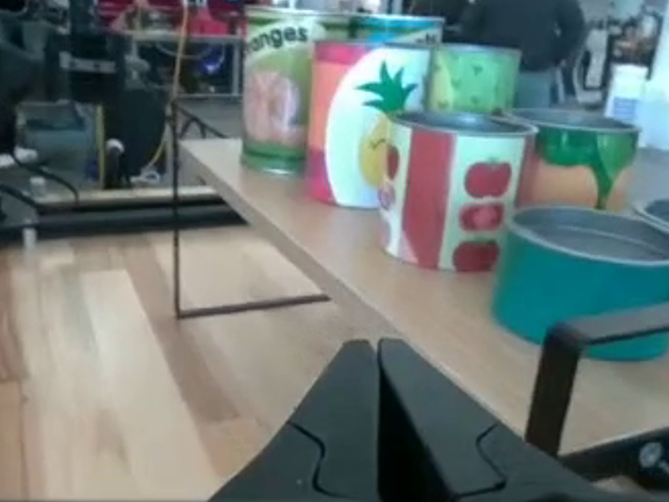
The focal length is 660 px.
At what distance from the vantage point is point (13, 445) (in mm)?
370

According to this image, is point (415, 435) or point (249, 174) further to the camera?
point (249, 174)

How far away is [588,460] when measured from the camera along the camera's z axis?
0.538 feet

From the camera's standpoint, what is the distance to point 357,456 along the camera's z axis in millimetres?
65

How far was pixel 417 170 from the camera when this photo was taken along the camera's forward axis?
0.277 meters

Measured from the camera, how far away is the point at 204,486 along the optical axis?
0.355 meters

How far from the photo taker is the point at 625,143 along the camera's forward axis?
0.302 m

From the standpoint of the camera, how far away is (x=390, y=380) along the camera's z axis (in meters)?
0.086

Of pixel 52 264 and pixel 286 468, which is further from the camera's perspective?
pixel 52 264

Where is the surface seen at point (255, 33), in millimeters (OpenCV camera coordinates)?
(-49, -136, 408)

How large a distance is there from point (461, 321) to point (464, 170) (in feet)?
0.218

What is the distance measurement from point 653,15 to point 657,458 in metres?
5.206

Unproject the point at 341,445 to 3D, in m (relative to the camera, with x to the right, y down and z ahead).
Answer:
(0.001, 0.020, 0.068)

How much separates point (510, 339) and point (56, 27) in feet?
1.481

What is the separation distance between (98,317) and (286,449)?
50.4 cm

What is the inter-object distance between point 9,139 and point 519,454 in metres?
0.697

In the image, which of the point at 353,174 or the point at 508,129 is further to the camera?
the point at 353,174

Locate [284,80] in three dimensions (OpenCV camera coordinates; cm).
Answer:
(-3.1, -10.6, 40.6)

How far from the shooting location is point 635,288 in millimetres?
202

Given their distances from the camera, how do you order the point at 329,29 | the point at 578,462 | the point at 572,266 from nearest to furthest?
the point at 578,462, the point at 572,266, the point at 329,29

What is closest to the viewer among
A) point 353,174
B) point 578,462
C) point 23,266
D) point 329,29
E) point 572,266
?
point 578,462

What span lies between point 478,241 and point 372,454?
21.8 cm

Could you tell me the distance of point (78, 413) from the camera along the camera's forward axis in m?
0.408
